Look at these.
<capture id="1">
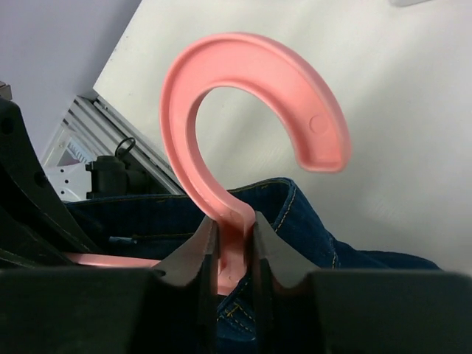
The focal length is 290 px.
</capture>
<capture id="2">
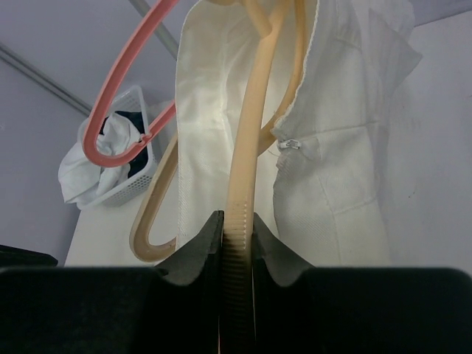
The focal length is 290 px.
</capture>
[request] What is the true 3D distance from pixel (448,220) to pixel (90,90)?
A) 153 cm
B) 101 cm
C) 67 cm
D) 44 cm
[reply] B)
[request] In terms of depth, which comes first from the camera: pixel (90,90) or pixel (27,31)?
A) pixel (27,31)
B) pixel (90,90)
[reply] A)
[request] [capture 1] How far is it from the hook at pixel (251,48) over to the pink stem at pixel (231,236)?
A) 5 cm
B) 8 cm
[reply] B)
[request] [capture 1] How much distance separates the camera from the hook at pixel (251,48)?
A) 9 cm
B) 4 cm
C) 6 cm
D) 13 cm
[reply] A)
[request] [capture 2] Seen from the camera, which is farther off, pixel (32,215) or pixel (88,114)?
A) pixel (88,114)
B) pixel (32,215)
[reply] A)
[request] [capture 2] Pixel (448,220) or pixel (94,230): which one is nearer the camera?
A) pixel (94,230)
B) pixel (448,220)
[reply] B)
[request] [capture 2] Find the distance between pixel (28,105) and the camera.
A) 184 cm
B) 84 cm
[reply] B)
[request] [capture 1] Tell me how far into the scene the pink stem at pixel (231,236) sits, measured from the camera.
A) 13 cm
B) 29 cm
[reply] A)
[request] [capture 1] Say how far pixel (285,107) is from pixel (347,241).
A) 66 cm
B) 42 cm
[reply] B)
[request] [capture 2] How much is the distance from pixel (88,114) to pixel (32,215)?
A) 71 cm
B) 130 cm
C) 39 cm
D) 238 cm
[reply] C)
